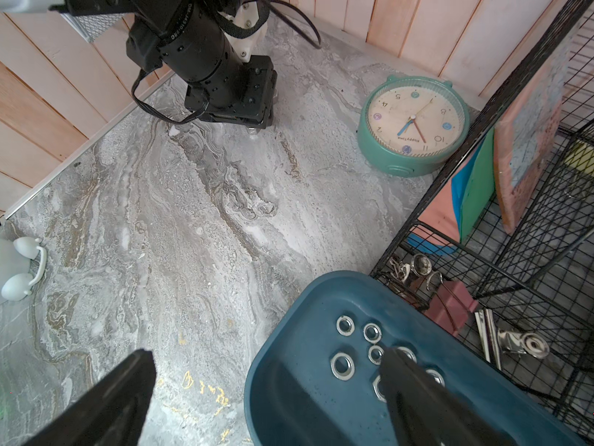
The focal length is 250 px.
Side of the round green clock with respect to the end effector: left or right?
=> The side of the gripper that the round green clock is on is the right.
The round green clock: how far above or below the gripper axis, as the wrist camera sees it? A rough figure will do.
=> The up/down offset of the round green clock from the tool axis, in the gripper's frame, is 2 inches up.
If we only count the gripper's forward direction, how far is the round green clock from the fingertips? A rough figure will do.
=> For the fingertips to be even with the round green clock, the arm must advance 11 inches.
